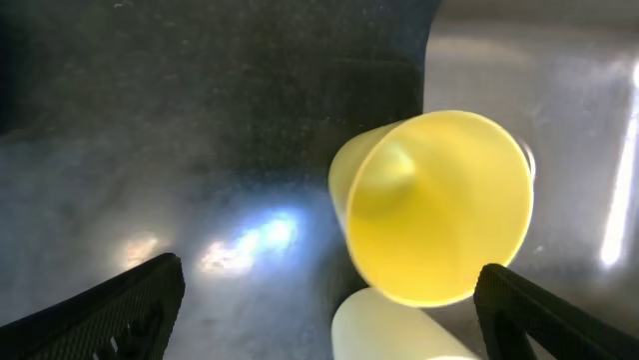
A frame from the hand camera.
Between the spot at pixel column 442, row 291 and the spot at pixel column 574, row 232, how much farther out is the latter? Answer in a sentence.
The additional distance from the camera to the spot at pixel column 574, row 232, beyond the spot at pixel column 442, row 291, is 4.4 inches.

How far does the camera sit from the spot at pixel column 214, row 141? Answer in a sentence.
The range from the camera to the spot at pixel column 214, row 141 is 7.2 inches.

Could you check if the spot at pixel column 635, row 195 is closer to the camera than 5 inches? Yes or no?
No.

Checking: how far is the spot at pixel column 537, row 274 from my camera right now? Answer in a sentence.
Relative to the camera, the spot at pixel column 537, row 274 sits at a depth of 9.5 inches.

